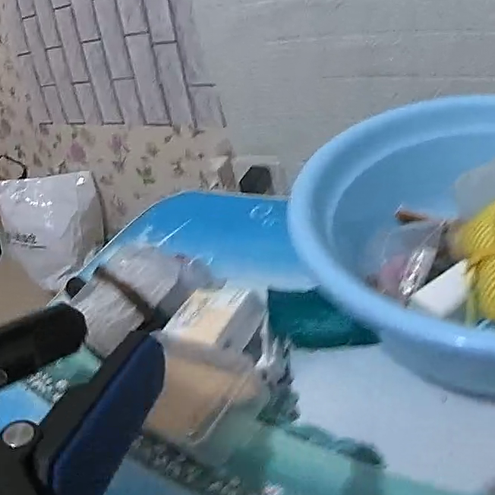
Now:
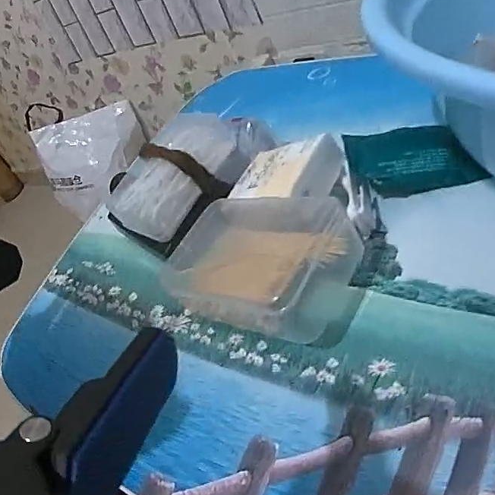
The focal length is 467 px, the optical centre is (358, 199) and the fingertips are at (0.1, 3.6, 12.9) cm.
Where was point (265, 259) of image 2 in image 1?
[188, 394]
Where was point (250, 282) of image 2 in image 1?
[174, 410]
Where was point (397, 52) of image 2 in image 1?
[306, 254]
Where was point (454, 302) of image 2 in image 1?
[337, 448]
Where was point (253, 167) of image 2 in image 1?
[189, 304]
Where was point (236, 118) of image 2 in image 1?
[180, 254]
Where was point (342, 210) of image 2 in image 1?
[254, 365]
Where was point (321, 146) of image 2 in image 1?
[246, 302]
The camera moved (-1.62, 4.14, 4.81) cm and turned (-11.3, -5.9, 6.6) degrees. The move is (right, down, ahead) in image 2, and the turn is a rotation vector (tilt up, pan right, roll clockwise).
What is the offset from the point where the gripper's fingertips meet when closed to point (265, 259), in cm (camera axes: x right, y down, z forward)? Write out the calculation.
Match in image 1: (188, 394)
Lens distortion: too large to triangulate
Depth by eye ~ 20.9 cm
Right of the camera = (x - centre x) * depth / focal length = (265 - 358) * 20.9 / 467 = -4.2 cm
Down from the camera = (y - centre y) * depth / focal length = (259 - 199) * 20.9 / 467 = 2.7 cm
Offset = (right, down, depth) - fingertips = (-4.2, 2.7, 20.9) - (0.1, 3.6, 12.9) = (-4.3, -0.9, 8.0) cm
Would closing now pinch that exact spot? no
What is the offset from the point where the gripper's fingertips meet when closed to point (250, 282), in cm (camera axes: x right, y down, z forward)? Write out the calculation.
Match in image 1: (174, 410)
Lens distortion: too large to triangulate
Depth by eye ~ 20.1 cm
Right of the camera ~ -4.8 cm
Down from the camera ~ 3.7 cm
Offset = (right, down, depth) - fingertips = (-4.8, 3.7, 20.1) - (0.1, 3.6, 12.9) = (-4.9, 0.1, 7.2) cm
Would closing now pinch that exact spot? no
